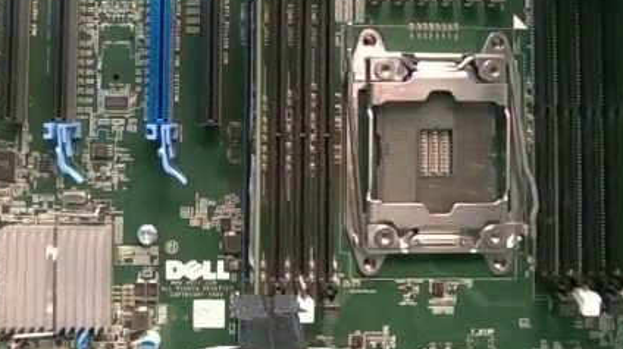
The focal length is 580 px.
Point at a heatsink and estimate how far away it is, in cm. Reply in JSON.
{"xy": [55, 273], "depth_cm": 23.3}
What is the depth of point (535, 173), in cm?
24.9
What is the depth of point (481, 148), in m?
0.246
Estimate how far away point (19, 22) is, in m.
0.237
